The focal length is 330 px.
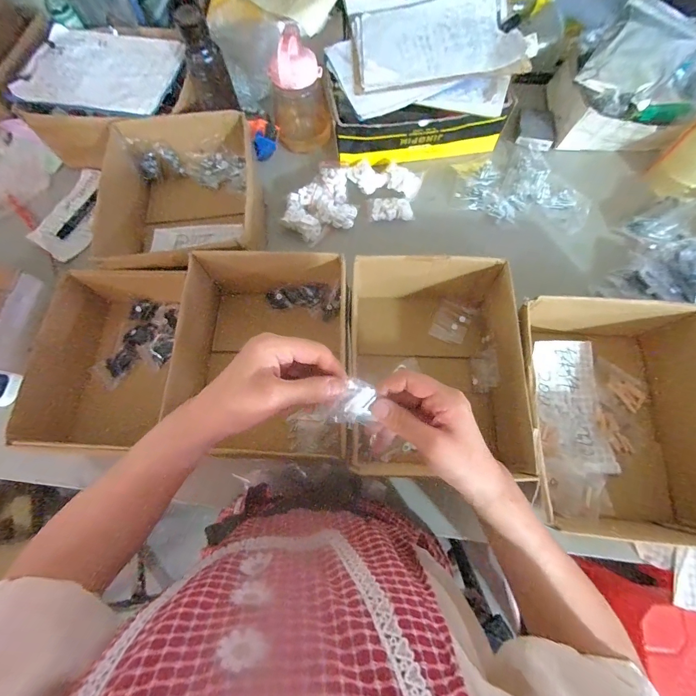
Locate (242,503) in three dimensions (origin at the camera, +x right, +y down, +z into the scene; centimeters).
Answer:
(-14.6, 21.5, 45.5)

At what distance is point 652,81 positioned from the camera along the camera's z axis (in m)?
0.600

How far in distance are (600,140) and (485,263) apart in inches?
17.93

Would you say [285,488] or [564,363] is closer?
[285,488]

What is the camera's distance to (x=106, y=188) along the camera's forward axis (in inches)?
22.58

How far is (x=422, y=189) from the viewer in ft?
2.205

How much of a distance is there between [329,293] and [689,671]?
41.62 inches

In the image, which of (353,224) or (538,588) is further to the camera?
(353,224)

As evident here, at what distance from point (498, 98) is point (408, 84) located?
17.0cm

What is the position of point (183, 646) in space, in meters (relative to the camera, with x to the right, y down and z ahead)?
(-0.101, 0.184, 0.202)

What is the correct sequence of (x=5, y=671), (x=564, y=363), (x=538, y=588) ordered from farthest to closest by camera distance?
(x=564, y=363) > (x=538, y=588) > (x=5, y=671)

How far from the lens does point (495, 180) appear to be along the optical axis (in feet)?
2.220

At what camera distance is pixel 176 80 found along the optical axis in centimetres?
64.4

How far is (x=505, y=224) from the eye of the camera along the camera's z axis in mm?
646

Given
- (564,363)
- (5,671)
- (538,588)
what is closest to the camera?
(5,671)

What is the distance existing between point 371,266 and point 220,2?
0.736 meters

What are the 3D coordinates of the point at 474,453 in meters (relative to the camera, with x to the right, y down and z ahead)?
(0.107, 0.089, 0.279)

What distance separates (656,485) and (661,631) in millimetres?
457

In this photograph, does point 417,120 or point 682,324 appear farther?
point 417,120

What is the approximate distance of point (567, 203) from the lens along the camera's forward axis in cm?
66.1

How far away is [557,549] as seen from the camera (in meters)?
0.304

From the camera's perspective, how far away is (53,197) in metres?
0.750

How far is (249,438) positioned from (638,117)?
3.032 feet
